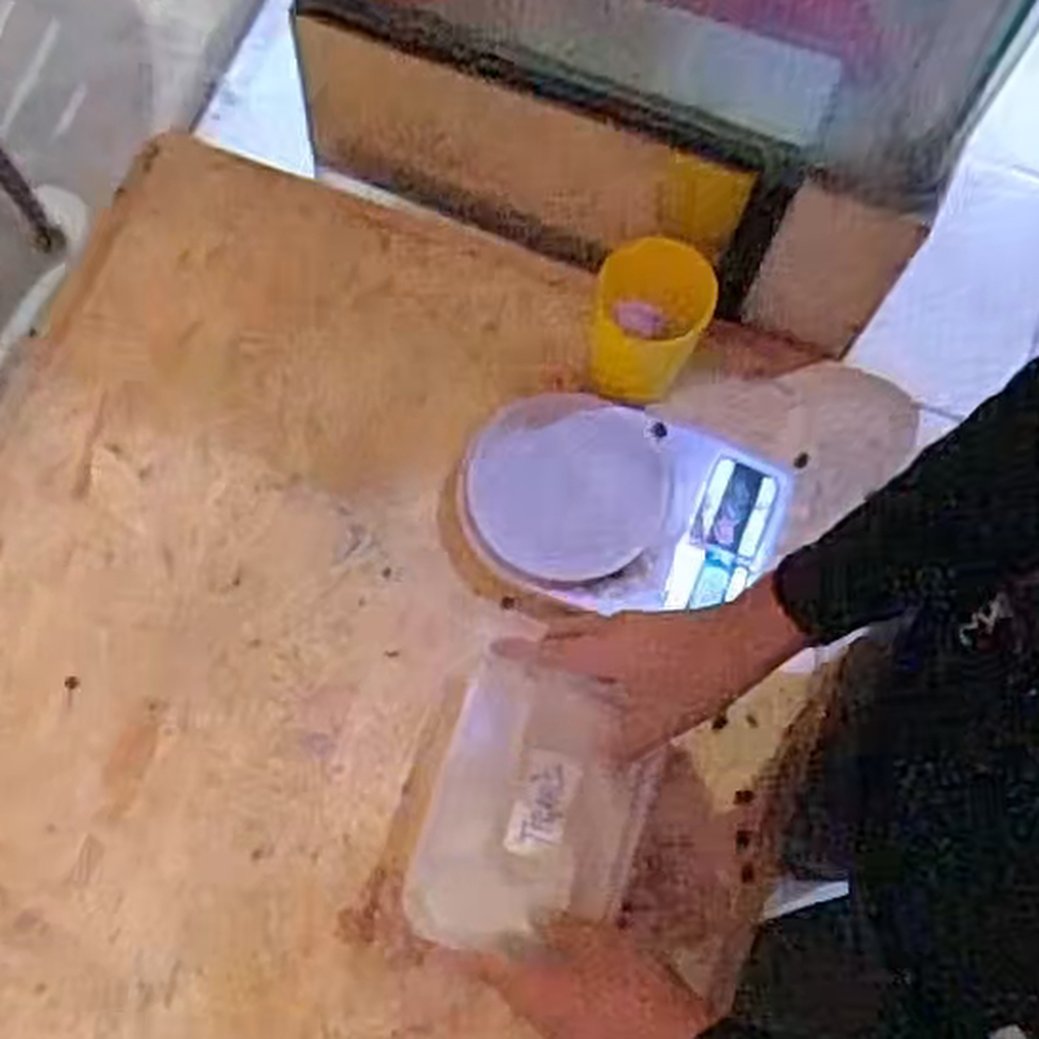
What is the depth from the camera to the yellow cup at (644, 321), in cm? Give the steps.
Opposite edges: (649, 236), (649, 405)
Physical size across the view ≈ 10.7 cm
Size in the image = 405 − 236 = 169 px
Focal length ≈ 1160 px
Distance from the camera = focal length × physical size / size in the image = 1160 × 10.7 / 169 = 73.4 cm
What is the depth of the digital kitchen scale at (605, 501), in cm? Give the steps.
Opposite edges: (460, 467), (777, 556)
Physical size across the view ≈ 21.1 cm
Size in the image = √((777 − 460)² + (556 − 467)²) = 329 px
Distance from the camera = focal length × physical size / size in the image = 1160 × 21.1 / 329 = 74.4 cm
